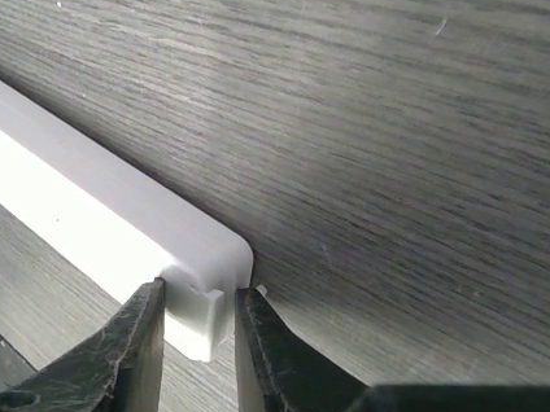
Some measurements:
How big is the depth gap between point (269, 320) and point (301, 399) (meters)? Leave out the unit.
0.040

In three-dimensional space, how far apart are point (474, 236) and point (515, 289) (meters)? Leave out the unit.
0.012

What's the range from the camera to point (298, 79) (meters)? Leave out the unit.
0.113

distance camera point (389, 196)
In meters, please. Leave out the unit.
0.112

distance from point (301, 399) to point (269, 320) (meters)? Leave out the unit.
0.040

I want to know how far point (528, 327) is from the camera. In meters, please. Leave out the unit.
0.106

